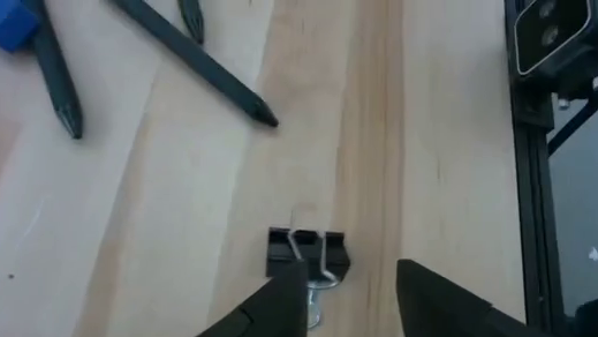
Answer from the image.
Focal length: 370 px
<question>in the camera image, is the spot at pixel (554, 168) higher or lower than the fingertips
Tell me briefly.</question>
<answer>The spot at pixel (554, 168) is higher in the camera image.</answer>
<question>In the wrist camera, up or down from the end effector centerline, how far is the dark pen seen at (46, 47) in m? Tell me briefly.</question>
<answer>0.067 m up relative to the gripper axis.</answer>
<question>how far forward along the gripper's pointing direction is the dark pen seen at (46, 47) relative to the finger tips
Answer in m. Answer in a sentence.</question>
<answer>The dark pen seen at (46, 47) is 0.083 m ahead.</answer>
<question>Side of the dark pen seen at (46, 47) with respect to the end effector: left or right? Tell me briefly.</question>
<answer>Easy: left.</answer>
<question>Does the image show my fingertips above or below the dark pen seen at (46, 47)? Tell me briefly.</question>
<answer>The fingertips appear below the dark pen seen at (46, 47) in the image.</answer>
